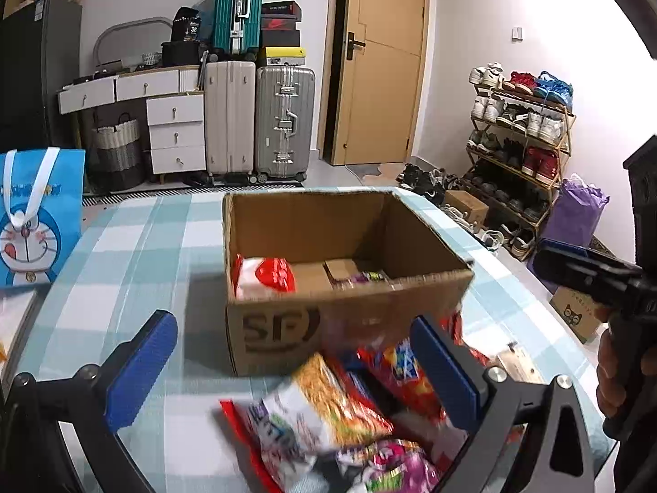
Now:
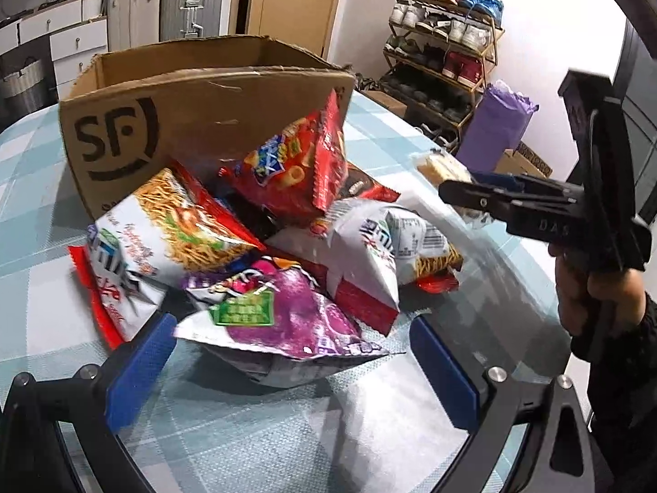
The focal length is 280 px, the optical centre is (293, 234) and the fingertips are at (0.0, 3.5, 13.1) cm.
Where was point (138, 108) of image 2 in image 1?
[305, 313]
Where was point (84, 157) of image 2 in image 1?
[245, 338]
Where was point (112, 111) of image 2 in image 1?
[281, 313]
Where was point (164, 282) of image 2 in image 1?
[320, 453]
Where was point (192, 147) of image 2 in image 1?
[339, 334]
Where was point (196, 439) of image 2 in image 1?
out of view
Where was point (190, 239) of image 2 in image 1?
[349, 431]
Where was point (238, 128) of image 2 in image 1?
[379, 323]
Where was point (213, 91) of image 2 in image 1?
[367, 303]
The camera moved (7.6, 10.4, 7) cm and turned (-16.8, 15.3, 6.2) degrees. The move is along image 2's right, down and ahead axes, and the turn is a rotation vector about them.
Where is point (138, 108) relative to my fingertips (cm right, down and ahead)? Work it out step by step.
Match in image 1: (305, 313)
Lens distortion: too large to triangulate
Estimated depth ≈ 19.1 cm
Right of the camera ≈ -13.0 cm
Down from the camera ≈ -10.5 cm
Offset = (right, down, depth) - fingertips = (-13.0, -10.5, 19.1) - (0.0, 3.5, 13.1) = (-13.0, -14.0, 6.0) cm
Between the fingers? no
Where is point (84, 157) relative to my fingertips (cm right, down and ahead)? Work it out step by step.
Match in image 1: (245, 338)
Lens distortion: too large to triangulate
Estimated depth ≈ 19.3 cm
Right of the camera ≈ -18.9 cm
Down from the camera ≈ -6.9 cm
Offset = (right, down, depth) - fingertips = (-18.9, -6.9, 19.3) - (0.0, 3.5, 13.1) = (-18.9, -10.4, 6.2) cm
Between the fingers? no
